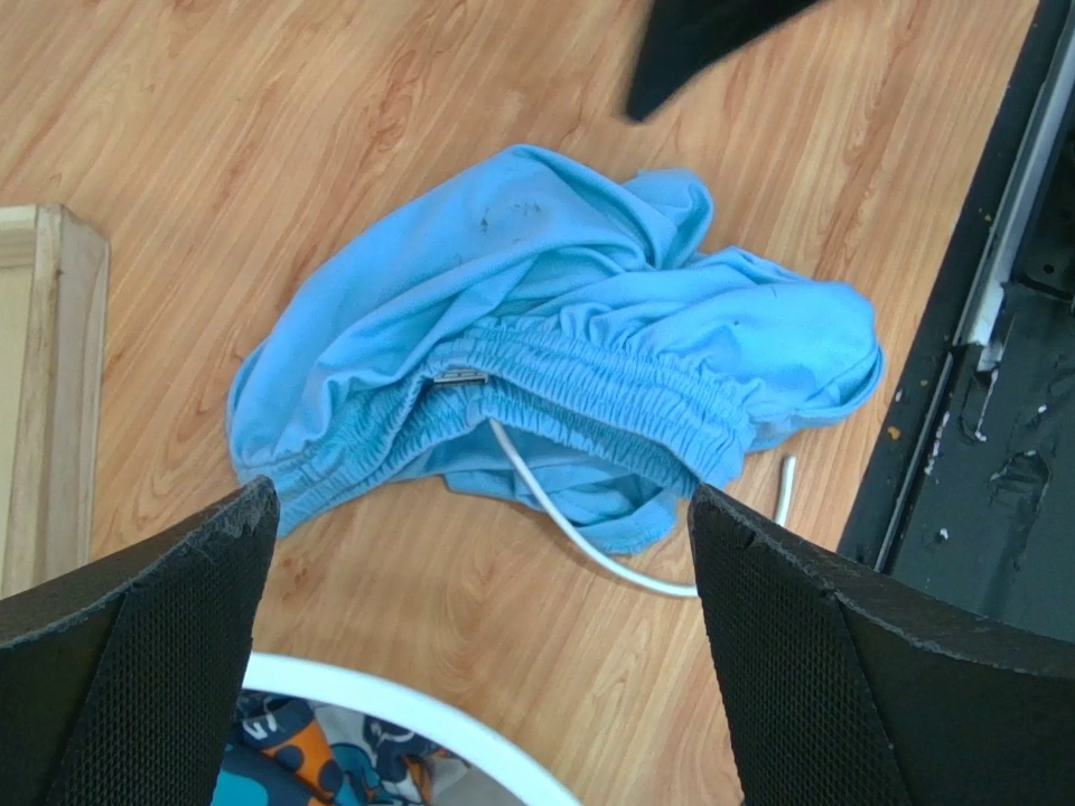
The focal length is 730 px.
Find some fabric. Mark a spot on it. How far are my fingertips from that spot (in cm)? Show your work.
Where the fingertips would meet: at (481, 502), depth ≈ 14.9 cm
Fabric: at (651, 354), depth ≈ 37.7 cm
Ahead = object depth − fingertip depth = 37.7 − 14.9 = 22.8 cm
Right of the fingertips ≈ 8.7 cm
Down from the fingertips ≈ -4.8 cm
Total distance = √(ahead² + right² + down²) = √(22.8² + 8.7² + (-4.8)²) = 24.9 cm
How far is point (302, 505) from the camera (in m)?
0.413
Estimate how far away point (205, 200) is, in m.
0.486
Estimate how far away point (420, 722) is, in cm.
24.7
